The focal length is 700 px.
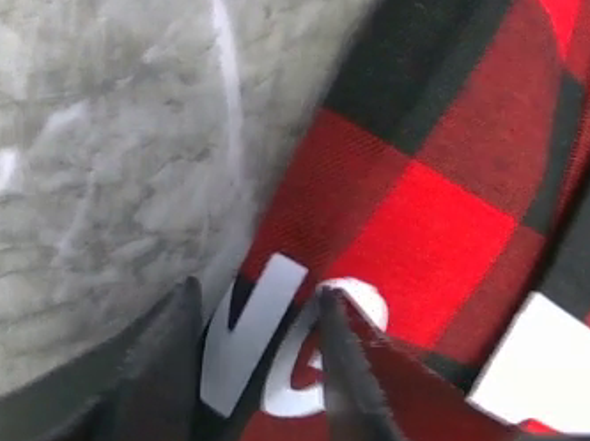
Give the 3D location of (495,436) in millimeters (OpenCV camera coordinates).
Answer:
(21, 23, 73)

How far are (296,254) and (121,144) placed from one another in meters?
0.042

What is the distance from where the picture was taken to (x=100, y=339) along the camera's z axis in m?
0.146

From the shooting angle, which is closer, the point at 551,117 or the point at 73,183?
the point at 73,183

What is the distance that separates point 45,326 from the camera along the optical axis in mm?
140

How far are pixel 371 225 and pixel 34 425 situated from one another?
8.6cm

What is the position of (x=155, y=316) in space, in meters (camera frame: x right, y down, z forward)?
(-0.024, 0.016, 0.119)

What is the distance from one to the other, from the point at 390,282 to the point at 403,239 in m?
0.010

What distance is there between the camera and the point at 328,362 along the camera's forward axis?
0.123 meters

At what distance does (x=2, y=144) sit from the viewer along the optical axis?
0.125 m

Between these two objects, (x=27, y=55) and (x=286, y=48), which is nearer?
(x=27, y=55)

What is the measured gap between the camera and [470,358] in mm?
171

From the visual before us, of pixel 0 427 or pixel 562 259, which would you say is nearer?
pixel 0 427

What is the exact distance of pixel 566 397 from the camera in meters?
0.183

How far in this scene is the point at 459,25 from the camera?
0.457 ft

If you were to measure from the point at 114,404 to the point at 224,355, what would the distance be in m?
0.065

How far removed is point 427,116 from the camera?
140mm

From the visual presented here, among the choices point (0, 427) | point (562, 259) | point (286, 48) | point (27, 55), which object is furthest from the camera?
point (562, 259)

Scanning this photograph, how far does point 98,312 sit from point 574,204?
0.115 metres

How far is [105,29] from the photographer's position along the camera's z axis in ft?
0.414

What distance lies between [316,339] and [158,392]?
0.050 meters

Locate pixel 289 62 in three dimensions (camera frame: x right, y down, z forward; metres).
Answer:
(-0.001, -0.033, 0.145)

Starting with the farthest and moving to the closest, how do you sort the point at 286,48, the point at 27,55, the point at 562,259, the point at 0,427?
the point at 562,259 > the point at 286,48 > the point at 27,55 > the point at 0,427
